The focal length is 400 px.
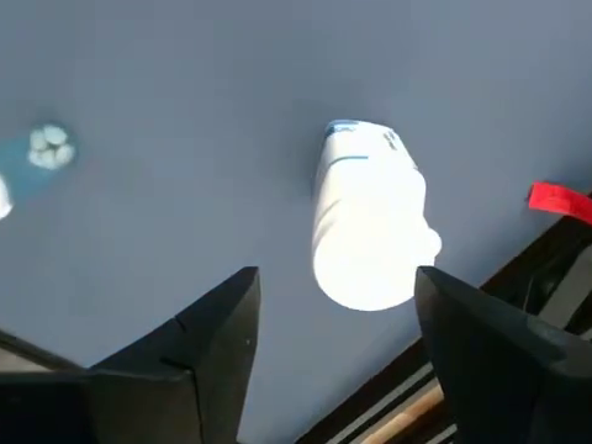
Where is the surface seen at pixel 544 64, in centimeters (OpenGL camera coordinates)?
(11.2, 7.1, -17.4)

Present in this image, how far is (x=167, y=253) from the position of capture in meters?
0.237

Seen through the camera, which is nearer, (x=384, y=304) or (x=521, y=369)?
(x=521, y=369)

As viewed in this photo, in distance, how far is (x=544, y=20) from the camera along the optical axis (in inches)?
6.53

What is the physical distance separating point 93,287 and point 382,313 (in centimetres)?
18.3

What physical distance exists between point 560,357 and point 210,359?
0.180ft

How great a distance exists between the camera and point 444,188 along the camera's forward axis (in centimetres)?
20.7

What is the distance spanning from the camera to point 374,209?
0.128 meters

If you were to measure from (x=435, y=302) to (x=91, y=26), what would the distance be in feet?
0.599

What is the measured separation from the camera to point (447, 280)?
94mm

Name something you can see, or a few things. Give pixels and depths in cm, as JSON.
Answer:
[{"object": "white cylindrical bottle", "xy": [368, 228], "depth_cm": 12.8}]

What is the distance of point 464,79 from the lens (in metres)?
0.180

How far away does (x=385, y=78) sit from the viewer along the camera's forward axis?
0.182 m

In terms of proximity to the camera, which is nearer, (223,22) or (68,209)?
(223,22)

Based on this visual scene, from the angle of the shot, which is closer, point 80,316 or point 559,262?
point 559,262

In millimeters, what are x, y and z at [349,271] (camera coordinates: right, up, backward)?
(18, -17, -134)

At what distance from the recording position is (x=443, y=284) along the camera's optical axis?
9.1cm

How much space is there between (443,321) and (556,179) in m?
0.158
